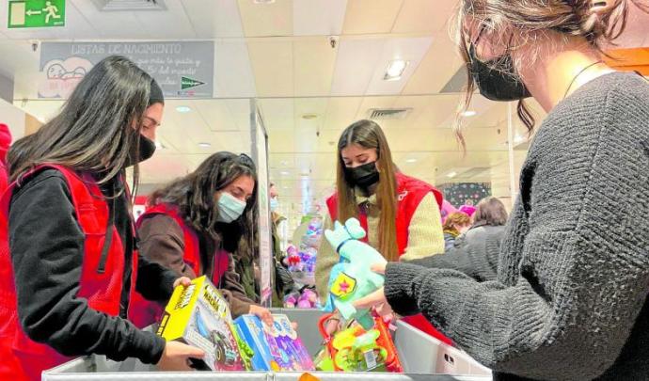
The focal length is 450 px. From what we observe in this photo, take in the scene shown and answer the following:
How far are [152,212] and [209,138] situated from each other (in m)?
5.75

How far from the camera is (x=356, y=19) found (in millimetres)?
3879

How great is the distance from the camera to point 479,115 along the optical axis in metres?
5.48

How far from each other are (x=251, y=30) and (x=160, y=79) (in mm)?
923

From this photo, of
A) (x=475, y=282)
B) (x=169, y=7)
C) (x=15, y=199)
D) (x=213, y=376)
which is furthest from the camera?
(x=169, y=7)

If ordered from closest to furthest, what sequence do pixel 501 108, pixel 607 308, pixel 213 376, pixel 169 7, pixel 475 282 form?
pixel 607 308, pixel 475 282, pixel 213 376, pixel 169 7, pixel 501 108

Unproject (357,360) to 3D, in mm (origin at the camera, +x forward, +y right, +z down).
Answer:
(1047, 78, 399)

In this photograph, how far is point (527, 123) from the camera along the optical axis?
864mm

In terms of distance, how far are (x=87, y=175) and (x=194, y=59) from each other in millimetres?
3285

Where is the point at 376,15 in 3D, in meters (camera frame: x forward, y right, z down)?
(3.82, 0.45, -1.50)

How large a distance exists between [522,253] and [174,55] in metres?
3.97

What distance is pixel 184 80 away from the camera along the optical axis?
3947 mm

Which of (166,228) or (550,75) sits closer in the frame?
(550,75)

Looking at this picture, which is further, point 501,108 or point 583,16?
point 501,108

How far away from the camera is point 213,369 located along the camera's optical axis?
3.03ft

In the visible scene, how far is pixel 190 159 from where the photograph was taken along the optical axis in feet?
25.5

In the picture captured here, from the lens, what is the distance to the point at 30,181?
2.94 feet

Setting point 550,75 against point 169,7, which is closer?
point 550,75

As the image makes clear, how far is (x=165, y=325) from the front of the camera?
96 cm

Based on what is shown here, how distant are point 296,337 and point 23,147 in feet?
2.83

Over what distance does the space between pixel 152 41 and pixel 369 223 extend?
3184 millimetres

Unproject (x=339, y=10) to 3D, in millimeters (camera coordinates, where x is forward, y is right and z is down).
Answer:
(3725, 122, -1498)

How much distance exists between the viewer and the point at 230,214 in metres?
1.82
